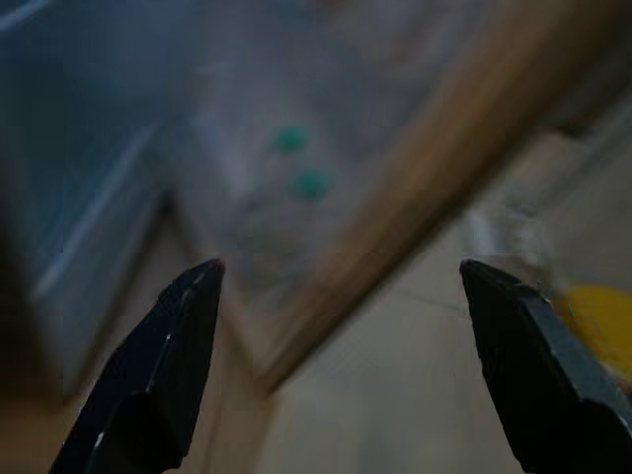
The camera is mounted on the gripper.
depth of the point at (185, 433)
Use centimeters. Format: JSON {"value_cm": 7.9}
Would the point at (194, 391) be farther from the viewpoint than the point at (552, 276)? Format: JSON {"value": false}
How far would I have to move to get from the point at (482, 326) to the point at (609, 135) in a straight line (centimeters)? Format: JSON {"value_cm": 115.2}
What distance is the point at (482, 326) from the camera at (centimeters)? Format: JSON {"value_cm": 9.7}
